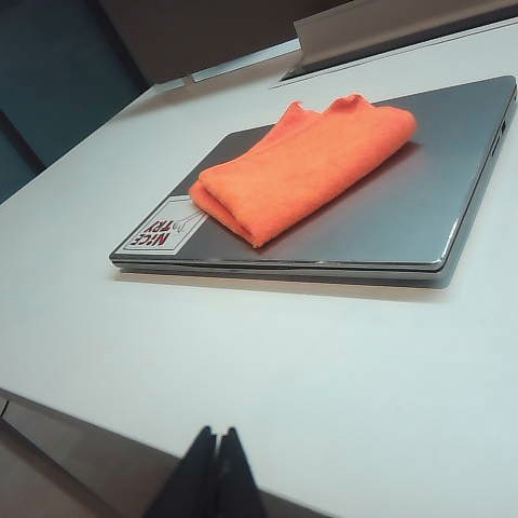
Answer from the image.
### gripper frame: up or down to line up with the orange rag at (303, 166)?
The gripper should go down.

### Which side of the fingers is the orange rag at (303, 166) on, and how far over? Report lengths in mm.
It comes to 33 millimeters right.

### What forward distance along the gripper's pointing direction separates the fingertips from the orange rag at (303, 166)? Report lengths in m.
That'd be 0.313 meters.

